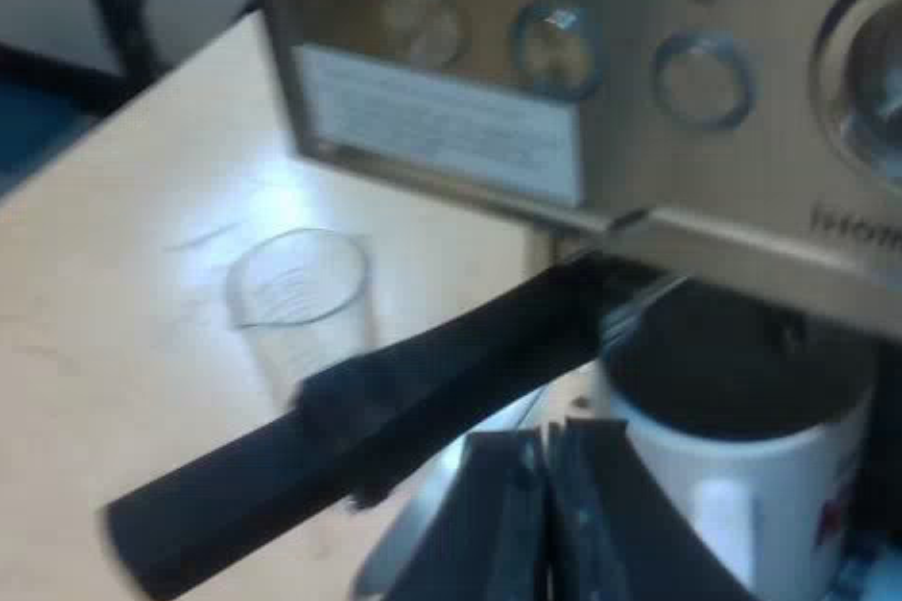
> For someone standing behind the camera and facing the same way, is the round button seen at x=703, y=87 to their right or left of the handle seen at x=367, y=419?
Right.
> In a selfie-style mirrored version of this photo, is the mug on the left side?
Yes.
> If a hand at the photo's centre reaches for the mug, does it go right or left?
Right.
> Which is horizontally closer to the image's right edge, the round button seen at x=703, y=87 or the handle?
The round button.
